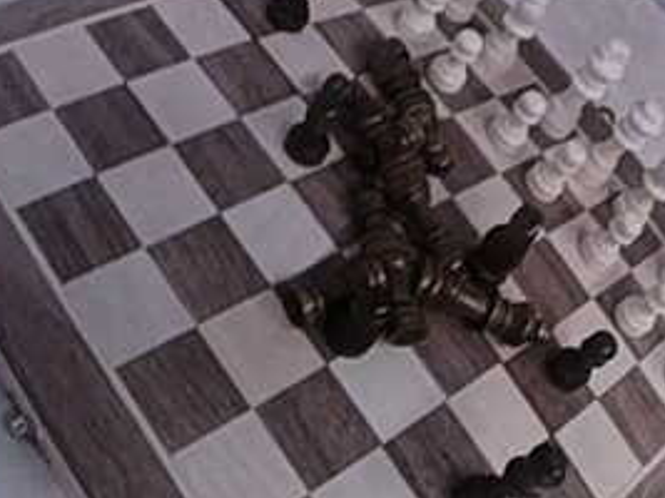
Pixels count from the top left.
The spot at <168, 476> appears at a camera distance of 9.4 inches.
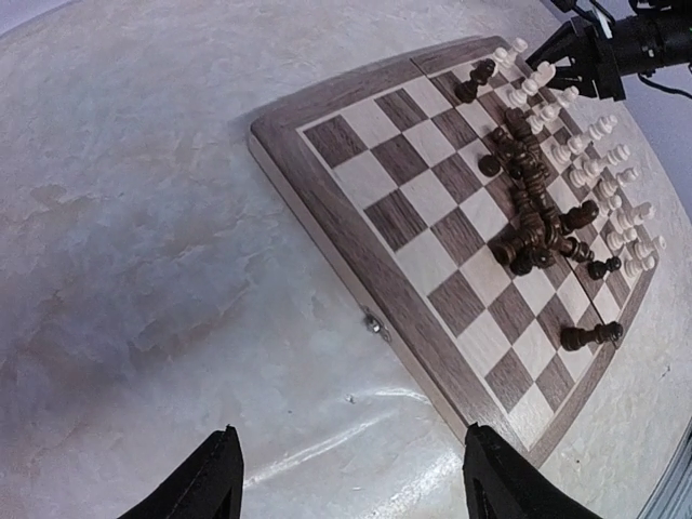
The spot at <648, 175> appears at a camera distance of 15.4 inches.
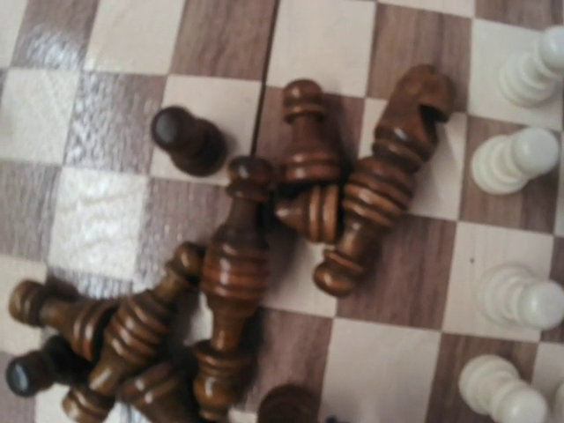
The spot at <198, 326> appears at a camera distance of 4.8 inches.
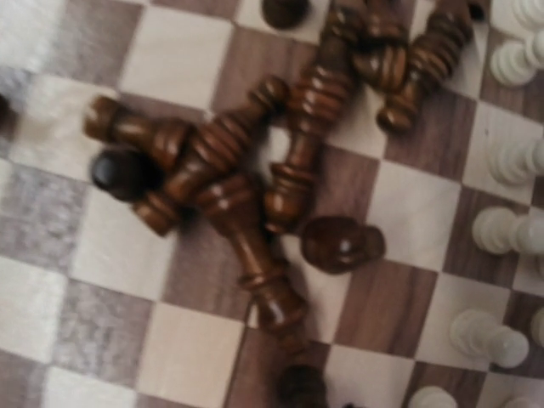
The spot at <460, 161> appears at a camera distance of 5.5 inches.
